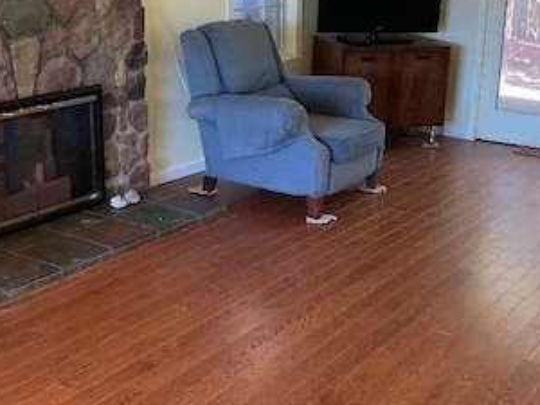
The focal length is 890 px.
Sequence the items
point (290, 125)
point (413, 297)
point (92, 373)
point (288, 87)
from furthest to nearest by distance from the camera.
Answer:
point (288, 87), point (290, 125), point (413, 297), point (92, 373)

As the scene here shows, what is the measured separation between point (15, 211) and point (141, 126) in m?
0.94

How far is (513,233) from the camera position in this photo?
4.74 metres

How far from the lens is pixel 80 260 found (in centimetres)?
415

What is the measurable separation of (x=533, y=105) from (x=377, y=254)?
9.19 ft

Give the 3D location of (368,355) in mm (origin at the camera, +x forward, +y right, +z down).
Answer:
(3383, 377, 587)

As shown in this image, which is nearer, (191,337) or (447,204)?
(191,337)

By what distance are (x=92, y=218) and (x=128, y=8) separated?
1130mm

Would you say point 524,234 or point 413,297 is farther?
point 524,234

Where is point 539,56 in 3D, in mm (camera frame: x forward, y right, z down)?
(6502, 2000, -1087)

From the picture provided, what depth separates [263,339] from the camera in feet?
11.5

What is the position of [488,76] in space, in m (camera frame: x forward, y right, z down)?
(6.74, 1.68, -0.97)

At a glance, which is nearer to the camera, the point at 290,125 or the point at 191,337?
the point at 191,337

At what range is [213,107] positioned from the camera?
4915 millimetres

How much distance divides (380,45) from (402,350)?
11.2ft

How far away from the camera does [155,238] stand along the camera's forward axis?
452cm

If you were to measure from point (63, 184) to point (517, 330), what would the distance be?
242 cm

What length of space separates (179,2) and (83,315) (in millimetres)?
2286

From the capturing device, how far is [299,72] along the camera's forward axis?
6580 mm

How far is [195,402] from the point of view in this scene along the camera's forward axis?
306 centimetres

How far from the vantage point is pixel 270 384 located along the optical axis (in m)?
3.17

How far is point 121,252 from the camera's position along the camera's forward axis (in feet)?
14.2

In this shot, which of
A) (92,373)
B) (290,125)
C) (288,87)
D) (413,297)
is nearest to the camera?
(92,373)
